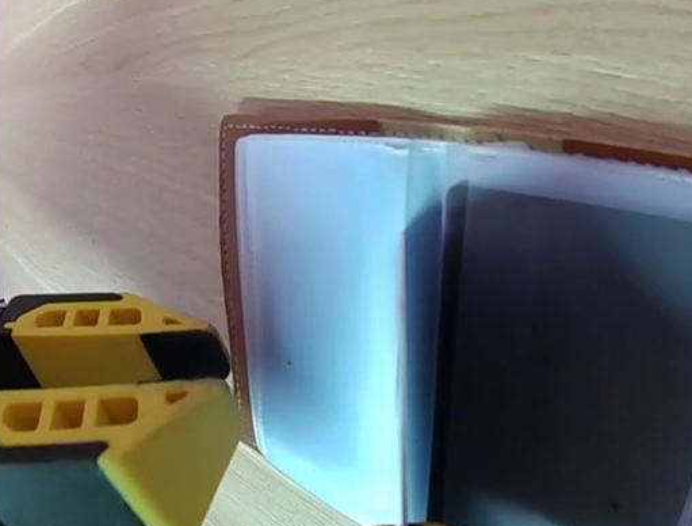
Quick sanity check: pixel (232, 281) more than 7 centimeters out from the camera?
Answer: yes
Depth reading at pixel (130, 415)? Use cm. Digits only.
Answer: 12.1
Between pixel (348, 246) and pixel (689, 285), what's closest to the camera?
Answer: pixel (689, 285)
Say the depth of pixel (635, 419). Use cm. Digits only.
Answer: 8.0
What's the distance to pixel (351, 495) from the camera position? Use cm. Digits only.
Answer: 13.7
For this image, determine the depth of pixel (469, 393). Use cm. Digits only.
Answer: 10.4
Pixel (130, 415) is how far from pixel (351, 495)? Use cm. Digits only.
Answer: 5.8
